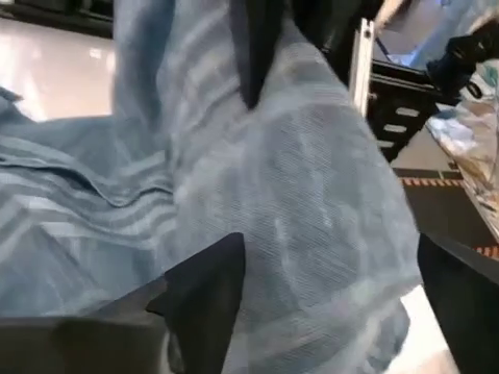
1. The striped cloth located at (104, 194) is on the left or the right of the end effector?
left
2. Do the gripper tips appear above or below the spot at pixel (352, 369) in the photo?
above
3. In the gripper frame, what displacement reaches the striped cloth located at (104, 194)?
left 0.165 m / down 0.037 m / forward 0.150 m
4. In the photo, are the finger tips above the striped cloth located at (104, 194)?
no
